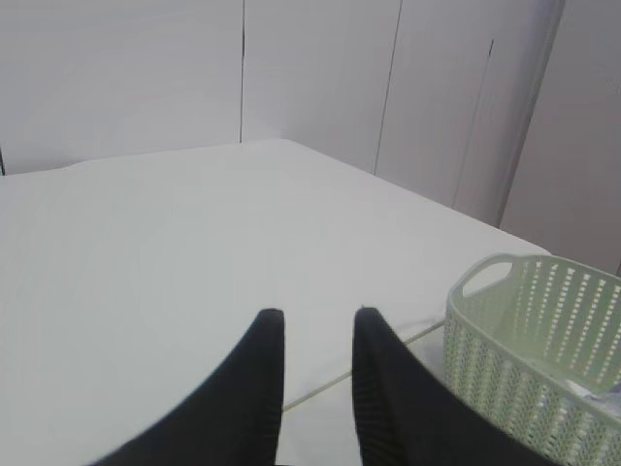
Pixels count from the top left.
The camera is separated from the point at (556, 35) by 1.328 metres.
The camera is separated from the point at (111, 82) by 0.714 metres.
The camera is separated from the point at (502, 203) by 1.564 metres.
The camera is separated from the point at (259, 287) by 0.462 metres.
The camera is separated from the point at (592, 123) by 1.314 metres.
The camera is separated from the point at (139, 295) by 0.433 metres.
